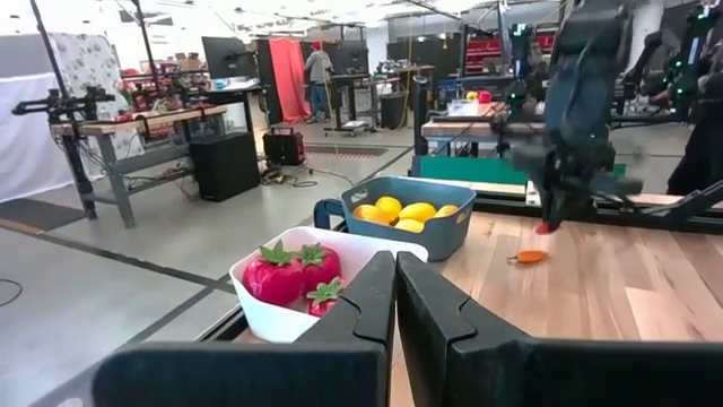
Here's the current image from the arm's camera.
Tell me how far into the scene the surface at [364, 79] sits, measured from the camera. Reply in plain English.
Its depth is about 18.0 ft.
Distance of the surface at [40, 282] from the lens? Reply in plain English.
Roughly 7.6 ft from the viewpoint.
How far is the surface at [401, 136] located from the surface at [40, 282]? Reply in plain English.
Roughly 15.2 ft.
I need to know: is the surface at [401, 136] over 40 ft from the camera? Answer yes or no.
No.
I want to know how far the surface at [275, 24] is from the camera. Reply in plain English.
Depth: 17.1 ft.
what depth is the surface at [24, 287] at
Reply in plain English.
About 7.5 ft.
Checking: how far is the surface at [66, 100] from the surface at [24, 287]? Reply in plain English.
The distance is about 5.7 ft.
I want to know how far the surface at [66, 100] is from the camera. Reply in plain English.
Maybe 10.3 ft.
